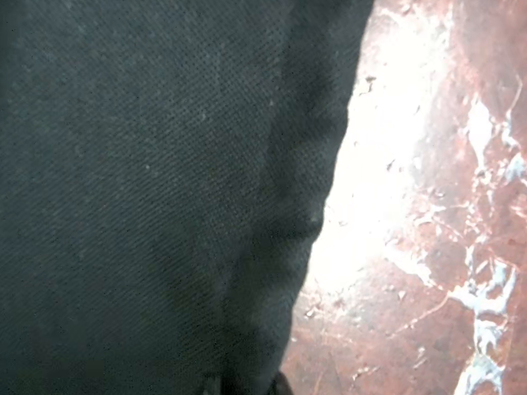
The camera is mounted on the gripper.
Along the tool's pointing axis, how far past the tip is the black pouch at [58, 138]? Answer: 2.5 centimetres
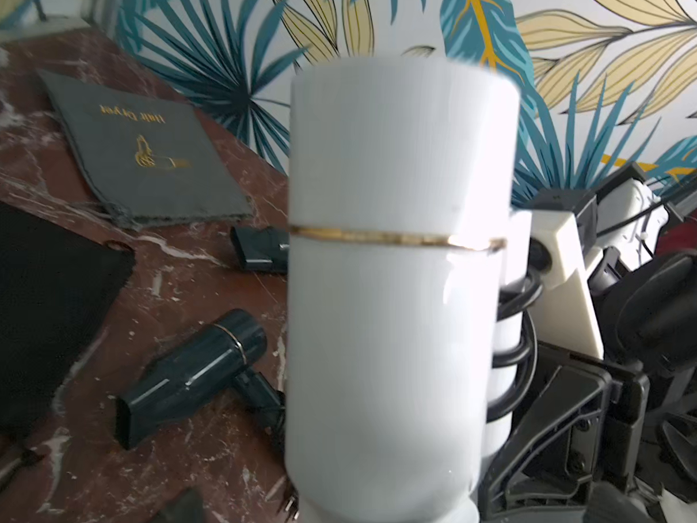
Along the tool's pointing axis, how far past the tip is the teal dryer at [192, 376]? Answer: 23.7 centimetres
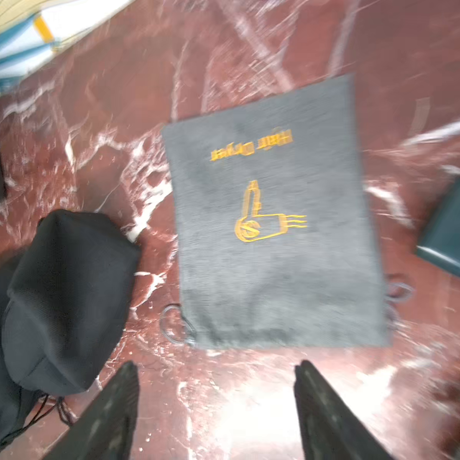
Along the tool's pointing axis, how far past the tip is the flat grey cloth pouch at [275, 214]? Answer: 19.4 centimetres
